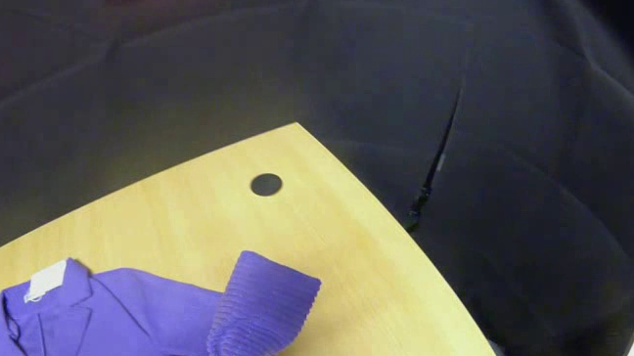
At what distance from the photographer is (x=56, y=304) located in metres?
0.30

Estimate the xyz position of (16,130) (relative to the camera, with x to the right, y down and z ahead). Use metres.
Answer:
(-0.385, -0.103, 0.275)

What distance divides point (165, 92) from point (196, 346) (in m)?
0.40

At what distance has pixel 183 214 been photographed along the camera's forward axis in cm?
46.8

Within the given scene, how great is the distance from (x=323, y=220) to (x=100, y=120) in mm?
370

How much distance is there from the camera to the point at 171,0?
0.983 ft

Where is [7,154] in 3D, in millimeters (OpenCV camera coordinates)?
(-424, -70, 286)

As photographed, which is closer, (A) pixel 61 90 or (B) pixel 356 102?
(A) pixel 61 90

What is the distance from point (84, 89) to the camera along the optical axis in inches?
12.39

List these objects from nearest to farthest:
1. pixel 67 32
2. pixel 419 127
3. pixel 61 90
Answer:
pixel 67 32, pixel 61 90, pixel 419 127

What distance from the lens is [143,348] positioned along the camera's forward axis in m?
0.28

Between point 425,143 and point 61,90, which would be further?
point 425,143

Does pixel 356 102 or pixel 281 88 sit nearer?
pixel 281 88

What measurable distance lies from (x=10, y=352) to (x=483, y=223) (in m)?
1.09

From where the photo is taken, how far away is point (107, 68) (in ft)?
1.04

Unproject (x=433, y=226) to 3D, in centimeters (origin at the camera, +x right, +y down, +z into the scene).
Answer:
(38.6, 15.3, 96.0)

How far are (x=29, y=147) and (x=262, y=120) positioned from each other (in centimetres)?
40.3

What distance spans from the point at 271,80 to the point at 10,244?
632 mm

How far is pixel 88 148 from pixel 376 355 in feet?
1.71

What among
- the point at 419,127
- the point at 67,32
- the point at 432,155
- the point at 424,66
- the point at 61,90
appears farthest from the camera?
the point at 432,155

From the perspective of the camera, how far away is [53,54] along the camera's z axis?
24.8 centimetres

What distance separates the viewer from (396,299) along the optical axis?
368mm

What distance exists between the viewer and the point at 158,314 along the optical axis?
1.069 ft
